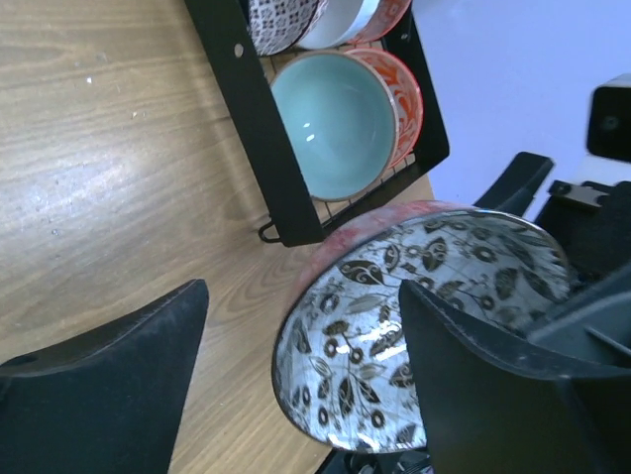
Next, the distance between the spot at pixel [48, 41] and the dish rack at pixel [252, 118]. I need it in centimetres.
about 13.3 cm
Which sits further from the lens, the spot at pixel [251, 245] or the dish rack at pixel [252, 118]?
the spot at pixel [251, 245]
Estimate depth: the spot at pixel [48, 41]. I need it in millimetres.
about 241 mm
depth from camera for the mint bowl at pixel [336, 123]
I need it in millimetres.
about 335 mm
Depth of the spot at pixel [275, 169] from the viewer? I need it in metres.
about 0.300 m
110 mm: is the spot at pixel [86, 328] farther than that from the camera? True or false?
true
